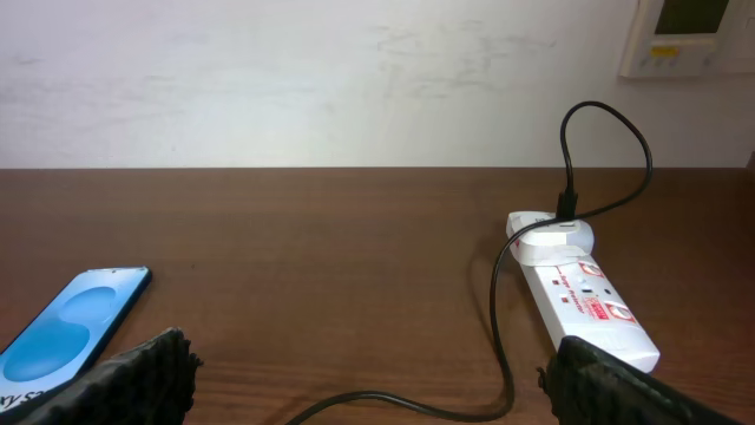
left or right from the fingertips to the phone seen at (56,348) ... left
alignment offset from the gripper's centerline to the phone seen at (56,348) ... left: 10.0 in, then down: 6.0 in
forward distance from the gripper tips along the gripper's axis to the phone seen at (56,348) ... 6.1 in
